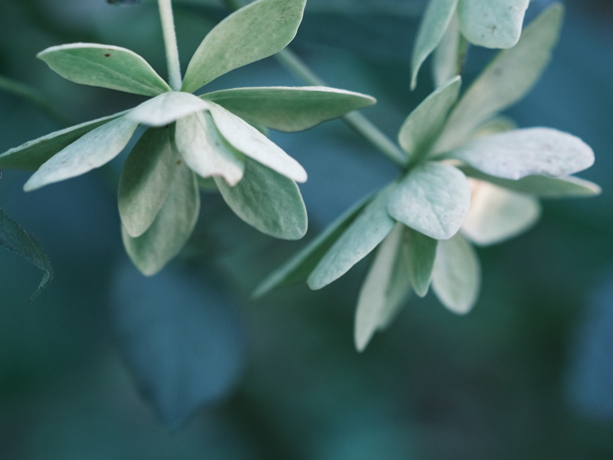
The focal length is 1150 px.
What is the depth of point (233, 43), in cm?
12.0
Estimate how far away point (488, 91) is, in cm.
14.2
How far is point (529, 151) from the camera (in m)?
0.133
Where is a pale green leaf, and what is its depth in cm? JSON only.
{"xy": [289, 106], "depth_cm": 12.1}
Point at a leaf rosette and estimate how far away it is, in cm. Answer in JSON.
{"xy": [191, 132], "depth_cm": 11.5}
